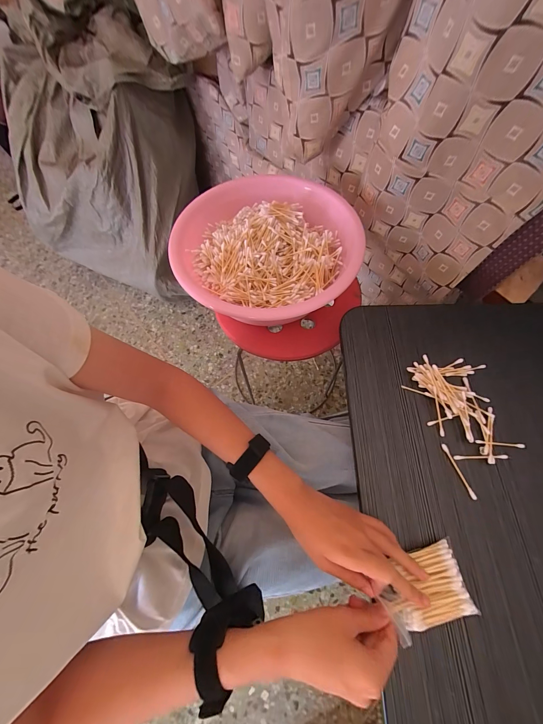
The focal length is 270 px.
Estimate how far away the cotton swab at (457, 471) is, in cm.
35.1
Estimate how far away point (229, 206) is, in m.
0.471
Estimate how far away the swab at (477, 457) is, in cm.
35.5
